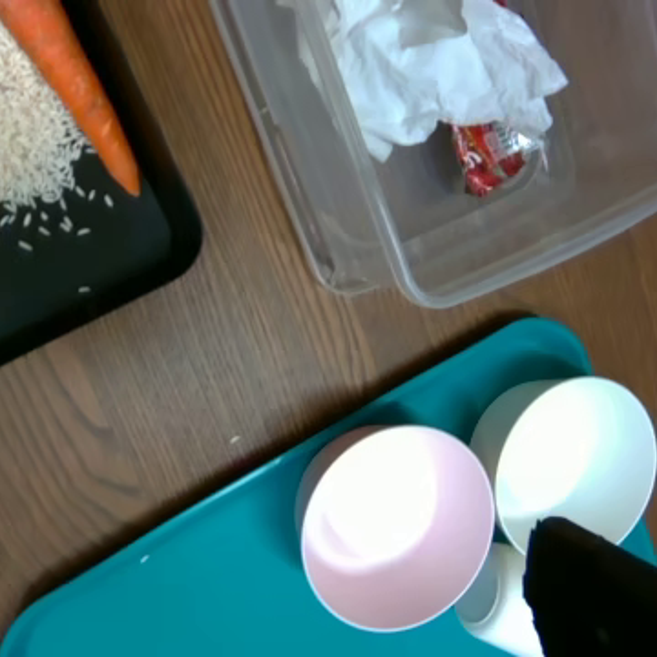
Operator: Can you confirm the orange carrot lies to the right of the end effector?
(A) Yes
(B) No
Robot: (B)
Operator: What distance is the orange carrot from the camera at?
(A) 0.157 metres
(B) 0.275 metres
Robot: (B)
